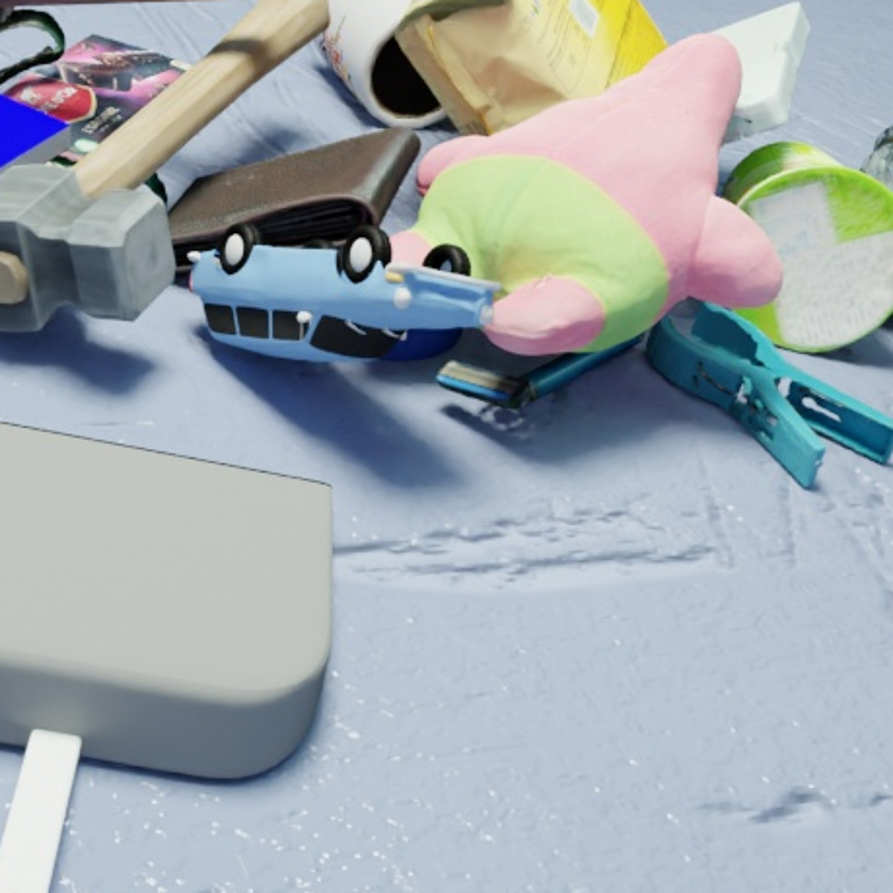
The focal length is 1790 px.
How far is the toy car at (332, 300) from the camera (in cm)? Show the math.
Edge pixels: (188, 284), (485, 324)
Physical span across the view ≈ 12.4 cm
Span in pixels = √((485 − 188)² + (324 − 284)²) = 300 px
Depth = focal length × physical span ÷ span in pixels = 1790 × 12.4 ÷ 300 = 74.0 cm
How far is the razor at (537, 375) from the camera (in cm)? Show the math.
Edge pixels: (436, 379), (636, 340)
Physical span across the view ≈ 9.4 cm
Span in pixels = √((636 − 436)² + (379 − 340)²) = 204 px
Depth = focal length × physical span ÷ span in pixels = 1790 × 9.4 ÷ 204 = 82.5 cm
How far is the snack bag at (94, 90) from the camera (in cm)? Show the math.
Edge pixels: (63, 155), (177, 59)
Physical span across the view ≈ 8.1 cm
Span in pixels = √((177 − 63)² + (155 − 59)²) = 149 px
Depth = focal length × physical span ÷ span in pixels = 1790 × 8.1 ÷ 149 = 97.3 cm
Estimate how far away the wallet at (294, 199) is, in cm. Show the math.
Edge pixels: (169, 207), (396, 196)
Physical span across the view ≈ 10.7 cm
Span in pixels = √((396 − 169)² + (207 − 196)²) = 227 px
Depth = focal length × physical span ÷ span in pixels = 1790 × 10.7 ÷ 227 = 84.4 cm
